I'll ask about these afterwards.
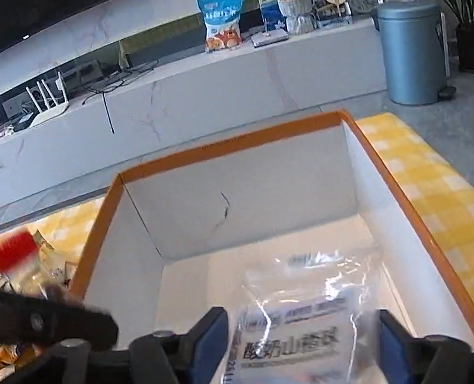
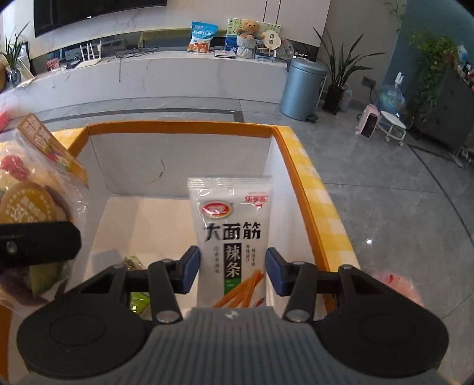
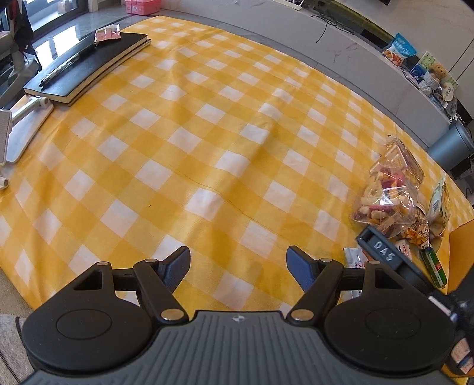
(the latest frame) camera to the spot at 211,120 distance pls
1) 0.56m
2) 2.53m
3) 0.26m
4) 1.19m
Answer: 3
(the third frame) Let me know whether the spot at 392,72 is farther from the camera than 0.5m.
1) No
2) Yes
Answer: 2
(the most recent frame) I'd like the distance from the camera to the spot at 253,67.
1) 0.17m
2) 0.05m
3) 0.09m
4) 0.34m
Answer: 4
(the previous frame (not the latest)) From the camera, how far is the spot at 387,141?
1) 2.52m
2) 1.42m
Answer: 2
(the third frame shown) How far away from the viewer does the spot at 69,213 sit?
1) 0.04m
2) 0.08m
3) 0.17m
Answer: 3
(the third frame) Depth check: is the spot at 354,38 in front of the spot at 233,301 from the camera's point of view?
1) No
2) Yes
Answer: 1
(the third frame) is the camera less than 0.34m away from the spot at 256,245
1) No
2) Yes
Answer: 2
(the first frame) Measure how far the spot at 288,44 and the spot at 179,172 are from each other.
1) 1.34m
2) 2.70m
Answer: 1
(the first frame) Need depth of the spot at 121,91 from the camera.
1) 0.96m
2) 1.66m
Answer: 2
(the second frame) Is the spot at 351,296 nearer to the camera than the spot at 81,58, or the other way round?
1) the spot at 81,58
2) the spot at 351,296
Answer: 2
